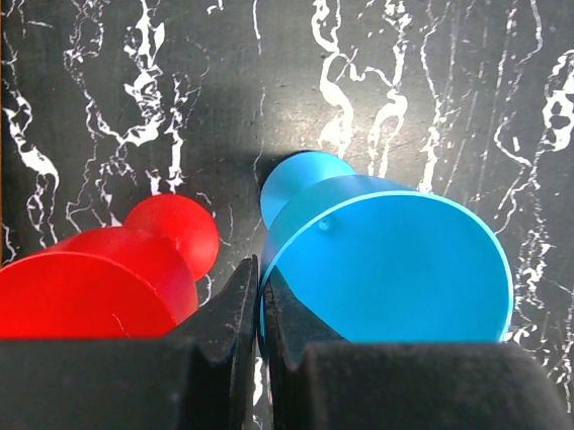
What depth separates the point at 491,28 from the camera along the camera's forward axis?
28.8 centimetres

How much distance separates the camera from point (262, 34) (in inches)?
10.83

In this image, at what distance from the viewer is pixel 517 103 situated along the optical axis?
0.301 m

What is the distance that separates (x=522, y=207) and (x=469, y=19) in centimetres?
14.7

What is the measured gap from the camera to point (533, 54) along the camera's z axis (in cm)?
29.4

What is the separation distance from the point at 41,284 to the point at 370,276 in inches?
5.30

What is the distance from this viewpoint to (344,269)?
0.634ft

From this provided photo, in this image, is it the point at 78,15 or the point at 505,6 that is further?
the point at 505,6

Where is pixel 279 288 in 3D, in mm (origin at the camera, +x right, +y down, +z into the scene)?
(-2, 21, 113)

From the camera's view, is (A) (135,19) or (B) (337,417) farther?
(A) (135,19)

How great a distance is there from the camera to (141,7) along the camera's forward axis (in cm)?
26.4

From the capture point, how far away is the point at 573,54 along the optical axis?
0.972 ft

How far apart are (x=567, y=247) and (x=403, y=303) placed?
0.239 meters

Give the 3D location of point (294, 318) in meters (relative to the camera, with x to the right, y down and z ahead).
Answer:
(0.002, 0.024, 0.092)

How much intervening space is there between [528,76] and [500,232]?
0.385 feet

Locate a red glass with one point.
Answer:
(80,296)

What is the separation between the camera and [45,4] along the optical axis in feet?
0.848

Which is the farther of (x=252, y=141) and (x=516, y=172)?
(x=516, y=172)
